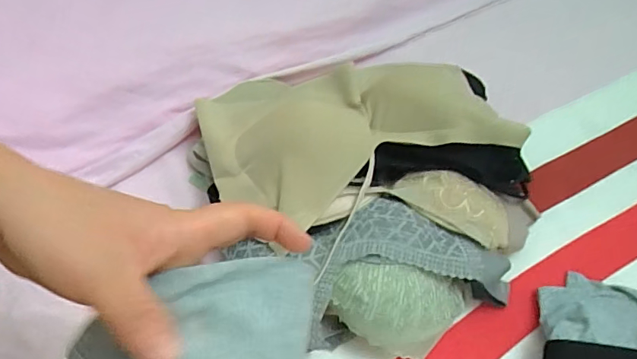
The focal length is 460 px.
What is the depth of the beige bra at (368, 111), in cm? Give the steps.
Edge pixels: (213, 179), (469, 84)
Actual size ~ 30.3 cm
Size in the image = sqrt((469 - 213)**2 + (179 - 84)**2) = 273 px
Distance from the camera = focal length * actual size / size in the image = 460 * 30.3 / 273 = 51.1 cm
